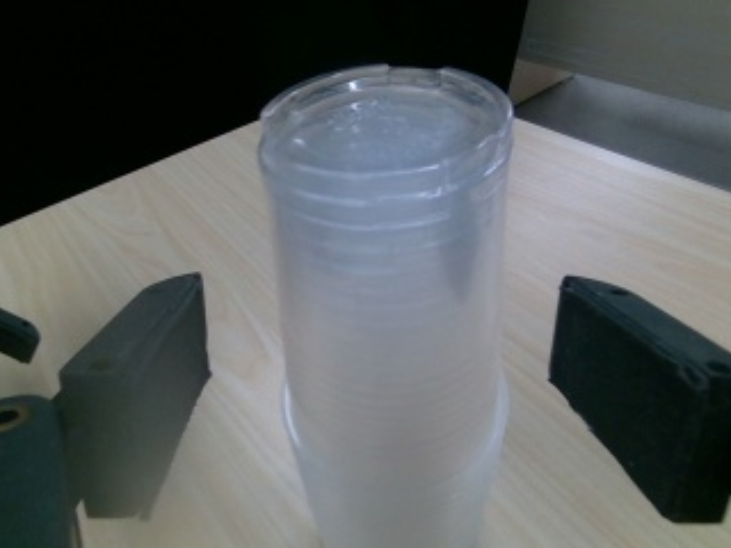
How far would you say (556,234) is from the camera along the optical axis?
1.179 feet

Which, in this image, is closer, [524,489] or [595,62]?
[524,489]

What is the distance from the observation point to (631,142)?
5.616 ft

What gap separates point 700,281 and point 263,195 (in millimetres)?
320

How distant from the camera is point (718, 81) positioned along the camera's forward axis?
1357 millimetres

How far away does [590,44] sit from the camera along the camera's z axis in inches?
61.56

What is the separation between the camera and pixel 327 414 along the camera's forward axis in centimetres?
13.2

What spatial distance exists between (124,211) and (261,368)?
0.230m

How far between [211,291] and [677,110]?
1906mm

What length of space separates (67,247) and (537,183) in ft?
1.262

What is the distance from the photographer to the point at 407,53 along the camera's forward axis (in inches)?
40.97

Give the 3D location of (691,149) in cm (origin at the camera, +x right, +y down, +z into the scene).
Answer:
(103.0, -39.6, 163.3)

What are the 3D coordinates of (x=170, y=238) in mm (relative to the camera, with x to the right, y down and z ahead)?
(-156, -28, 387)

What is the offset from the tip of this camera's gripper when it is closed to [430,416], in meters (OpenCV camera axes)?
(0.015, 0.028, 0.014)

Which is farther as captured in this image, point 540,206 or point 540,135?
point 540,135

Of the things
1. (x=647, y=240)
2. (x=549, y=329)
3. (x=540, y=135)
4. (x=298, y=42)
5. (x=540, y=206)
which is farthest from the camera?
(x=298, y=42)

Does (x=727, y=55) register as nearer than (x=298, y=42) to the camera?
No

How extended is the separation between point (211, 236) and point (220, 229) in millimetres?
10

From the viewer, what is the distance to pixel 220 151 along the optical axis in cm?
48.7

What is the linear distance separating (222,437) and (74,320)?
5.98 inches

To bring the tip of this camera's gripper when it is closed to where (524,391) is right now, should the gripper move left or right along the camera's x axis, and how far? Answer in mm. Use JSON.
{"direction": "right", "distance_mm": 81}

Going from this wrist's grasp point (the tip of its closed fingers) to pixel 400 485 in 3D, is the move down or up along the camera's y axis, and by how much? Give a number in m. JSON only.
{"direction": "down", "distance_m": 0.050}

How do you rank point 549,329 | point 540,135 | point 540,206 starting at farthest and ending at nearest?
1. point 540,135
2. point 540,206
3. point 549,329

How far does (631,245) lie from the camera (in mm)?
347

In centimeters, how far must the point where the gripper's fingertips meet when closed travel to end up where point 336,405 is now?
3.1

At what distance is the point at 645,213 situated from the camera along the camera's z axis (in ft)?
1.217

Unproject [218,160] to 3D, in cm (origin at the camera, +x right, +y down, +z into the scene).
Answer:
(-14.4, -11.0, 47.4)
